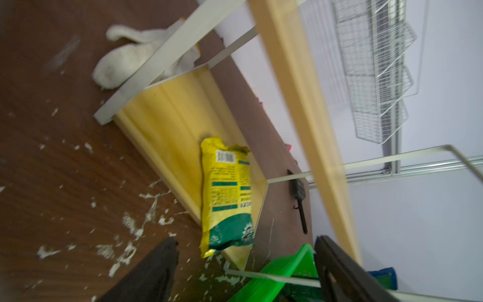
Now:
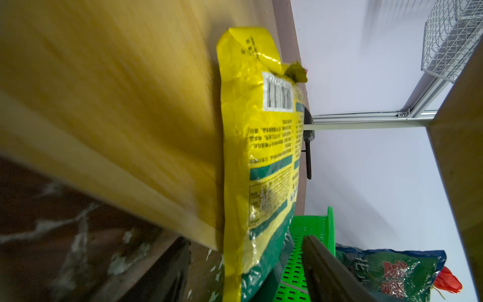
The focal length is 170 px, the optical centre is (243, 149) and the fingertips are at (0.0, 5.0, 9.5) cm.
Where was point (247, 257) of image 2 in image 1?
[211, 220]
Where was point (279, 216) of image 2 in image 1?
[231, 210]
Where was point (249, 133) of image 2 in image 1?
[211, 169]
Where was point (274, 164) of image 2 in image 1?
[223, 182]
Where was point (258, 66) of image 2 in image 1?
[214, 148]
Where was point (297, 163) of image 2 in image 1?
[243, 188]
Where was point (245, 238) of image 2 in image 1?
[210, 211]
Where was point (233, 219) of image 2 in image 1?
[206, 203]
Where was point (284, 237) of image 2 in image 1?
[243, 228]
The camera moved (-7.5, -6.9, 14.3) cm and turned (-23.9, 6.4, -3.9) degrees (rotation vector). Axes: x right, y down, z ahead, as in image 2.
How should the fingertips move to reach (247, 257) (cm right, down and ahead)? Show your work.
Same point in image 1: (211, 220)
Lens distortion: small
With the camera's turn undone = (211, 220) rotated by (23.9, -6.4, 3.9) degrees = (192, 143)
Parallax in y = 143 - 257 = -114 px
Pixels from centre = 143 - 149 = -6 px
Depth = (focal length * move down - pixels from centre * move ahead) / parallax = (170 * (-6.9) - (-6) * 14.3) / (-114) = (-1173 - (-85.8)) / (-114) = -1087.2 / (-114) = 9.5 cm
Right of the camera ≈ 0.2 cm
Down from the camera ≈ 5.7 cm
From the fingertips = (right, down, depth) - fingertips = (0.2, 5.7, 9.5) - (0.0, 5.0, 9.5) = (0.2, 0.7, 0.0) cm
Between the fingers? yes
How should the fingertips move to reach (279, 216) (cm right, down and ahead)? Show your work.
Same point in image 1: (231, 210)
Lens distortion: small
With the camera's turn undone = (231, 210) rotated by (23.9, -6.4, 3.9) degrees = (211, 135)
Parallax in y = 135 - 216 = -81 px
Pixels from centre = 135 - 149 = -14 px
Depth = (focal length * move down - pixels from centre * move ahead) / parallax = (170 * (-6.9) - (-14) * 14.3) / (-81) = (-1173 - (-200.2)) / (-81) = -972.8 / (-81) = 12.0 cm
Right of the camera ≈ 2.5 cm
Down from the camera ≈ 4.5 cm
From the fingertips = (right, down, depth) - fingertips = (2.5, 4.5, 12.0) - (0.0, 5.0, 9.5) = (2.5, -0.5, 2.5) cm
Between the fingers? no
